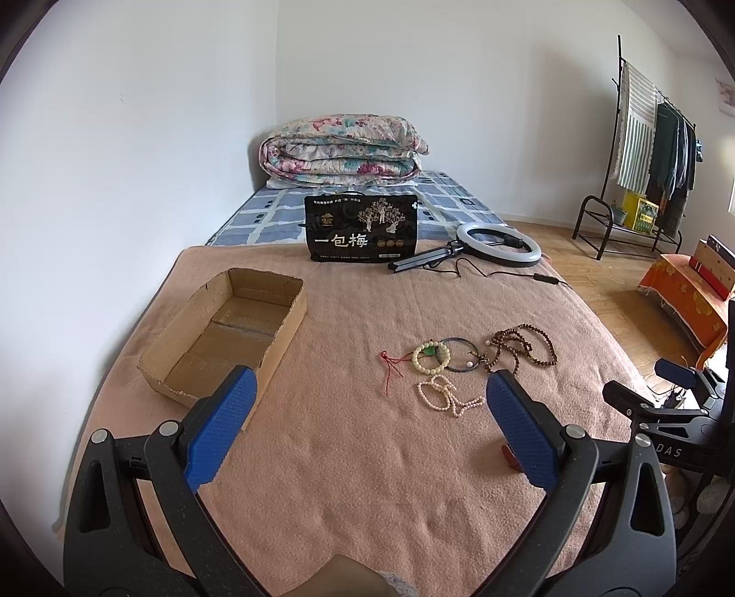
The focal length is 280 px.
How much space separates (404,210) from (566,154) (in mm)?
1910

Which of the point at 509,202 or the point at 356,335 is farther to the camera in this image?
the point at 509,202

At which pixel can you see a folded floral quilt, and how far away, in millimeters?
(342, 152), 1137 millimeters

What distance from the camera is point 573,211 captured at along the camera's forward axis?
1823 mm

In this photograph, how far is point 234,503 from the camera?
0.217 metres

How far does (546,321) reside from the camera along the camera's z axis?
1.566ft

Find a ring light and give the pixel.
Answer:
(498, 244)

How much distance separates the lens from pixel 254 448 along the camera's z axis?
0.278m

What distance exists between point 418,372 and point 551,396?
214mm

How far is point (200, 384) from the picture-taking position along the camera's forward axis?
33.1cm

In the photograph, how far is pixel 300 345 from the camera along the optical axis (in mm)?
423

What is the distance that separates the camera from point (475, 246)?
0.678 metres

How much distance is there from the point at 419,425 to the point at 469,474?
0.089 meters

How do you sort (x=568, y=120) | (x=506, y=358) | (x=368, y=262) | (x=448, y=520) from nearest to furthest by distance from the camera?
(x=448, y=520)
(x=506, y=358)
(x=368, y=262)
(x=568, y=120)

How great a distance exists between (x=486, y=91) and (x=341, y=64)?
0.906 m

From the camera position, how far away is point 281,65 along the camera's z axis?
1210mm

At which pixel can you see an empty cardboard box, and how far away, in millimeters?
(229, 331), 426 millimeters

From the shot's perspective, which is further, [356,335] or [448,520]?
[356,335]

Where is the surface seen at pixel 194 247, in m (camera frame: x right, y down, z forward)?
(-0.458, -0.110, 0.638)

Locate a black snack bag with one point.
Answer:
[361, 229]

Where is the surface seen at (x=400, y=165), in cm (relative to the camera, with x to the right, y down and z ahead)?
(14.7, -56.5, 120.4)
